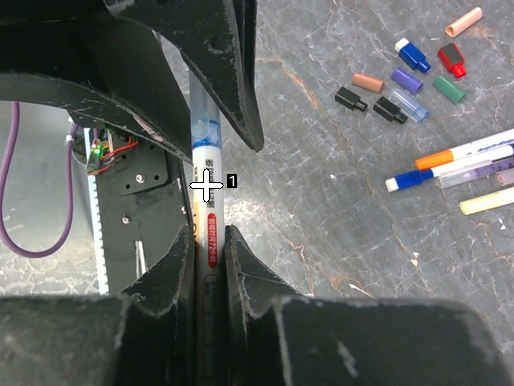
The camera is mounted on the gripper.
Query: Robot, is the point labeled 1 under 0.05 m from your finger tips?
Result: yes
